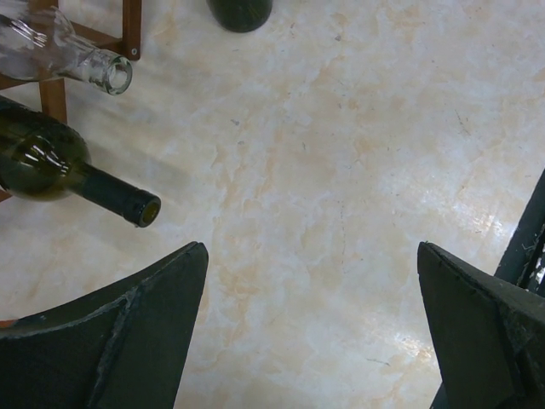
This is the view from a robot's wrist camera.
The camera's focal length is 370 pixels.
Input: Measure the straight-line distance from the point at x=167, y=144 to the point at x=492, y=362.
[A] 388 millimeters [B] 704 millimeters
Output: A
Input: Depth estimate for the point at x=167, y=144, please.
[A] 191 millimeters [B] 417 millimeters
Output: B
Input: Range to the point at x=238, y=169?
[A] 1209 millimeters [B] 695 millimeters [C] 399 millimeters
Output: C
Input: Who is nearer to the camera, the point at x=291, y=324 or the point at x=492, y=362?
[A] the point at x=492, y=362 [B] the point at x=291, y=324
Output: A
